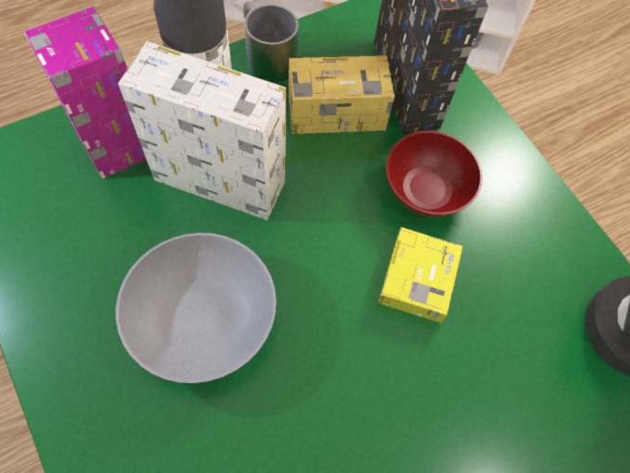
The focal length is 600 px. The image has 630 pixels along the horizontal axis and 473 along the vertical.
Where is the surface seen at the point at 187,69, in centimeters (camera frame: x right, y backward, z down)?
(-13.0, -61.9, -17.0)

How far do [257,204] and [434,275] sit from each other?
22.9cm

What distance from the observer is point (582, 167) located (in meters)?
1.692

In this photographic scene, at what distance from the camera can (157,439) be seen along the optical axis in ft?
2.107

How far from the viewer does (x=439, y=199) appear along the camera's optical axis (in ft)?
2.562

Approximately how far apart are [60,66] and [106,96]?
2.46 inches

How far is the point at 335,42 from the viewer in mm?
893

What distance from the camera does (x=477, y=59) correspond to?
1833 millimetres

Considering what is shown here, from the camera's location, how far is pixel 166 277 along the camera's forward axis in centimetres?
70.6

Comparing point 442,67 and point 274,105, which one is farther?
point 442,67

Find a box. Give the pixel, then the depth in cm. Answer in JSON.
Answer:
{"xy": [89, 86], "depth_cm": 63.8}

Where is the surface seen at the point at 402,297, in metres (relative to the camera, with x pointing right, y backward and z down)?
(0.101, -0.692, 0.071)

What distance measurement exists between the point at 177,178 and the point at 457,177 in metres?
0.359

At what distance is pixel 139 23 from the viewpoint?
183.9 centimetres

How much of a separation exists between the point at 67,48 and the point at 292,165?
30.1 centimetres

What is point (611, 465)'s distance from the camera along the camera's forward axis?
0.650m

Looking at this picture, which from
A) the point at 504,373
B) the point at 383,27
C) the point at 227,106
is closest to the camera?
the point at 227,106

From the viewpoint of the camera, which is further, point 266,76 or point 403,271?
point 266,76
